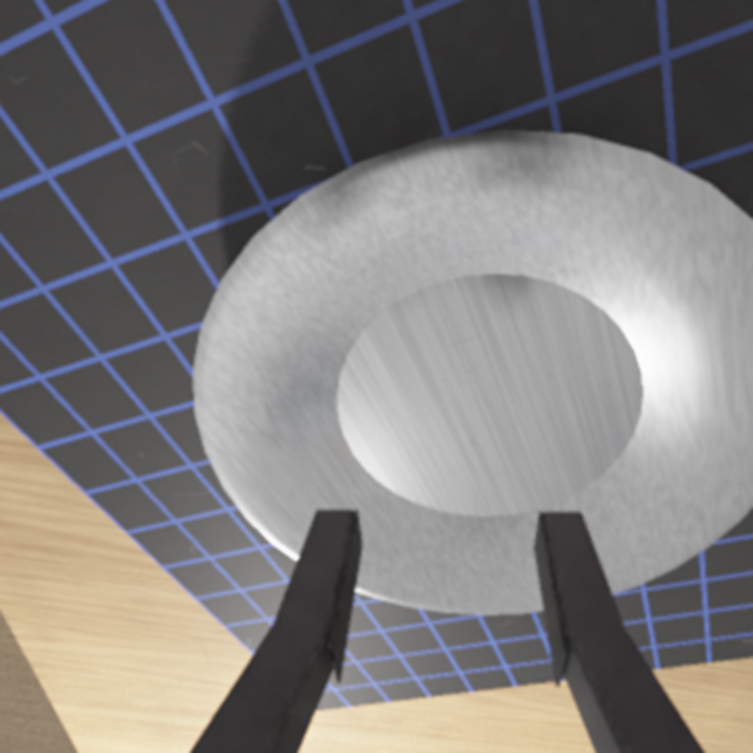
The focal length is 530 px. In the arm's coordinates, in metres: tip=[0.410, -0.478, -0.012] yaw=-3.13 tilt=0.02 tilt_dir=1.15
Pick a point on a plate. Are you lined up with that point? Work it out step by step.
Plate: pixel (505, 364)
Spot straight below the gripper: (450, 368)
Error right in the image ≈ 0.016 m
Error up in the image ≈ 0.001 m
Image right, in the arm's axes = (cos(yaw), sin(yaw)) = (cos(-3.13), sin(-3.13)) = (-1.000, -0.012)
Image up, in the arm's axes = (-sin(yaw), cos(yaw)) = (0.012, -1.000)
Move = error right × image right + error up × image up = 0.016 × (-1.000, -0.012) + 0.001 × (0.012, -1.000) = (-0.016, -0.001) m
Target = tip + move = (0.410, -0.478) + (-0.016, -0.001) = (0.394, -0.479) m
Length of the move = √((-0.016)² + (-0.001)²) = 0.016 m
Lined up (within 0.02 m)? 0.016 < 0.02, so yes
